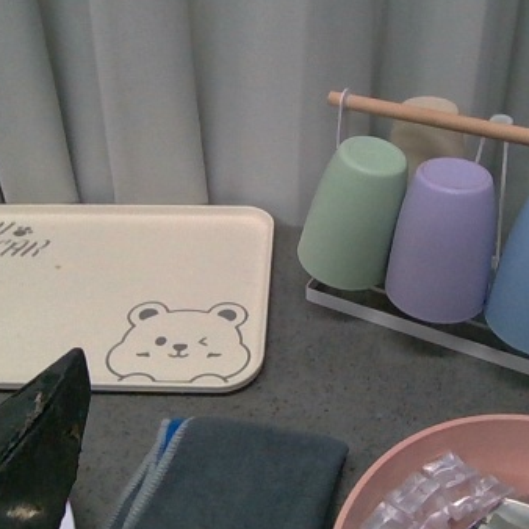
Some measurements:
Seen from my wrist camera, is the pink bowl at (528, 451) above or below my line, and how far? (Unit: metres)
0.199m down
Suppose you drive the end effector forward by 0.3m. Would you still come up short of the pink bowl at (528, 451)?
no
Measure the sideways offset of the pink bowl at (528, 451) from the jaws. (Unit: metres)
0.123m to the right
